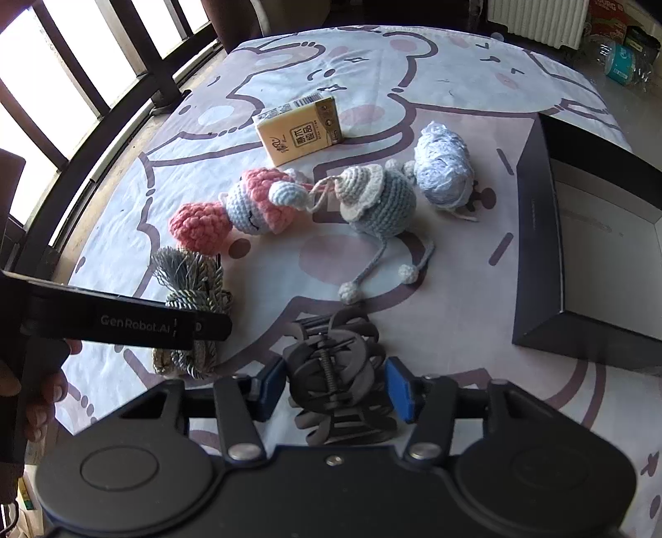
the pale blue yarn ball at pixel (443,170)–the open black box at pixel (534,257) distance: 8.9 centimeters
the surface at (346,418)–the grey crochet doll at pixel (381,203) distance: 13.0 centimeters
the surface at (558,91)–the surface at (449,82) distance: 18.8 centimeters
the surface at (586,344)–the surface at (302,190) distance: 21.1 centimeters
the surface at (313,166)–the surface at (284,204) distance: 9.8 centimeters
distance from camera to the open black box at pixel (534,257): 17.3 centimeters
